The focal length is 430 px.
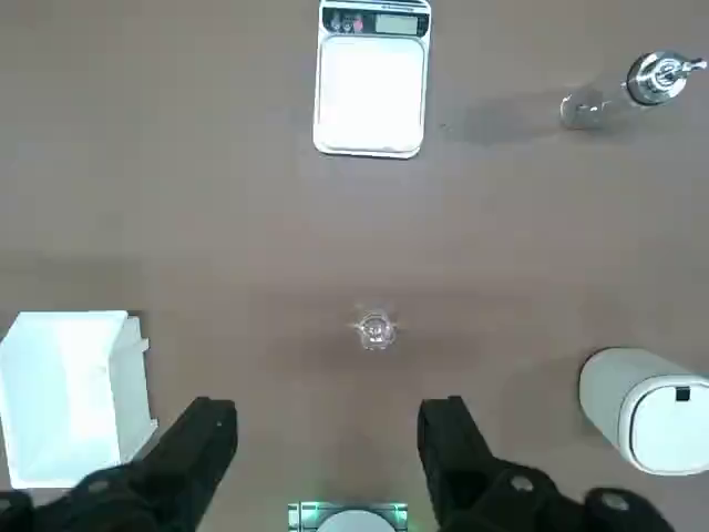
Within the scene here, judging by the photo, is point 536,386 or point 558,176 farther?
point 536,386

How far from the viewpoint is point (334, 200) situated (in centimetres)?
62.1

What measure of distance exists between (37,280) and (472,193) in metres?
0.67

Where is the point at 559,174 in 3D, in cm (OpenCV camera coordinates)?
(29.0, -13.8, 61.1)

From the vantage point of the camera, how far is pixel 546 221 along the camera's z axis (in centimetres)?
62.3

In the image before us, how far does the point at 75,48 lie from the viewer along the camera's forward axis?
58.9cm

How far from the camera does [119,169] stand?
2.027 feet

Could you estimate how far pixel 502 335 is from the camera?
654 mm

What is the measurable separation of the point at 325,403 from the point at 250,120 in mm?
441

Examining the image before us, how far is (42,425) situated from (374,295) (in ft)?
1.71

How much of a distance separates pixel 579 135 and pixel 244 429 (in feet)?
2.21

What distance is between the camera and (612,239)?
62.7 centimetres

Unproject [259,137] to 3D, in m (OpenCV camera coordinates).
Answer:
(-0.139, -0.188, 0.607)

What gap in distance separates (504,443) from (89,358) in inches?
26.25

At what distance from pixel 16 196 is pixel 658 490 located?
1105 mm

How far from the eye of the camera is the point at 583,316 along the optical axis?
64.7 centimetres

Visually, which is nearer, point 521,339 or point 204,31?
point 204,31

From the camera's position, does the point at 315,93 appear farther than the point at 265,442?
No

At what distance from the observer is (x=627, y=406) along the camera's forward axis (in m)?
0.53

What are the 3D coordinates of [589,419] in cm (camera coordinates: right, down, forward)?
(36.9, 23.7, 67.6)

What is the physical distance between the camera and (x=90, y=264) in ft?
2.11
